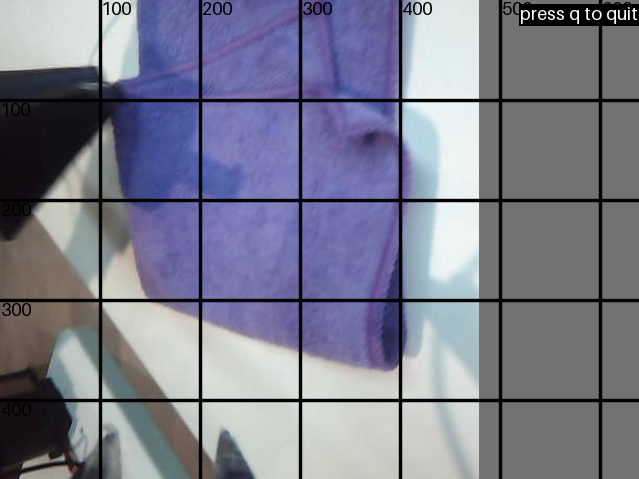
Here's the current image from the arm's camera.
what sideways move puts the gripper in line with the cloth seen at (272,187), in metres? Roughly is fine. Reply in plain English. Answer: I'd say 0.03m right.
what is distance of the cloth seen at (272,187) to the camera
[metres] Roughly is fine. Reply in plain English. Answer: Close to 0.21m.
